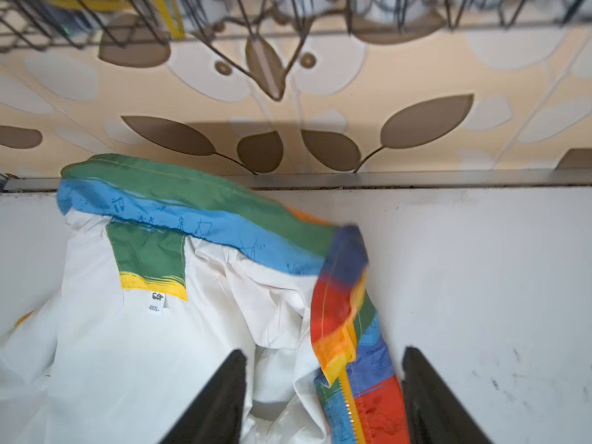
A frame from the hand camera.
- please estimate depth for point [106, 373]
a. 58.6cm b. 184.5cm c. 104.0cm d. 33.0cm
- d
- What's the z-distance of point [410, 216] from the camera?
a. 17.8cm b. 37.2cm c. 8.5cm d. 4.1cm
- b
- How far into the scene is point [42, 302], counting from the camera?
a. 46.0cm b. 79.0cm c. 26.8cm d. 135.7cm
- a
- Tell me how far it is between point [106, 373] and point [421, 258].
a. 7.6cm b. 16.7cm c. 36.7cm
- c
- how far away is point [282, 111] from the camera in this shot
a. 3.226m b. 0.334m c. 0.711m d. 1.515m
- b
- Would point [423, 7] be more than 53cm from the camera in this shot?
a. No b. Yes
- a
